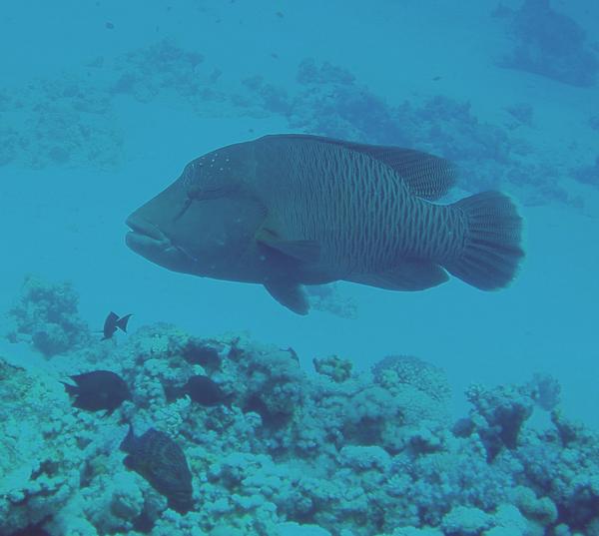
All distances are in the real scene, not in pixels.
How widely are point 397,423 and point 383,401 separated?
211 mm

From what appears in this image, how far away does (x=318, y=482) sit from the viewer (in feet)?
9.81

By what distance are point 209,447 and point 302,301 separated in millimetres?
996

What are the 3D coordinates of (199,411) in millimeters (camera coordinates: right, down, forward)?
(-568, 814, 3236)

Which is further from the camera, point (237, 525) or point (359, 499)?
point (359, 499)

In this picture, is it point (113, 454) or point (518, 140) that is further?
point (518, 140)

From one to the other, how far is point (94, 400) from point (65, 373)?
129cm

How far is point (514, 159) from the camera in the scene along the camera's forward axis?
2392 cm

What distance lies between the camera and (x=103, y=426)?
293 centimetres

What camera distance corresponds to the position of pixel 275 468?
9.43ft

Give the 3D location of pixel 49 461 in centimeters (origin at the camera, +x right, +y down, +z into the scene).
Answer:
(-84, 65, 191)

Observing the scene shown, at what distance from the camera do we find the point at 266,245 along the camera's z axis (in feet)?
10.5

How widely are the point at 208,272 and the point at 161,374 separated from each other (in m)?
0.67

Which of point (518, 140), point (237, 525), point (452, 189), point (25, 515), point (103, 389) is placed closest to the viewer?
point (25, 515)

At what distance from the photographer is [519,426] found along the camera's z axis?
423cm

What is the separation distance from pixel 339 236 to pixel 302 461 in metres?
1.38

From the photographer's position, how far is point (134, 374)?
352cm

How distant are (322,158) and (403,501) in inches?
77.3

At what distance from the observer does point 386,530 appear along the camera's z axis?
2.99 m

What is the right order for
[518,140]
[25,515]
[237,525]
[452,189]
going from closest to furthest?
1. [25,515]
2. [237,525]
3. [452,189]
4. [518,140]

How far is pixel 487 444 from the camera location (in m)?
4.18

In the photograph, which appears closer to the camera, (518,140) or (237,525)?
(237,525)

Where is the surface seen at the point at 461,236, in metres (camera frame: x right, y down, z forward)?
(1.00, -0.20, 3.51)
